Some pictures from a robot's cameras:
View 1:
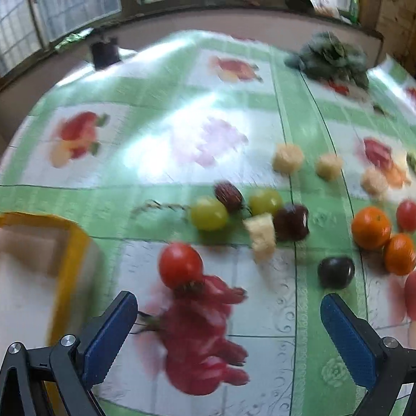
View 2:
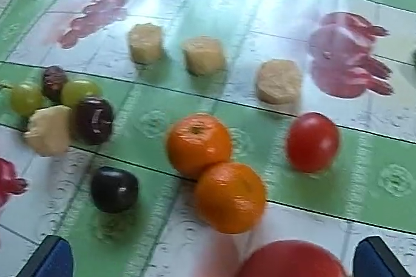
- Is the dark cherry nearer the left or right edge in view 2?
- left
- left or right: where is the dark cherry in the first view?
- right
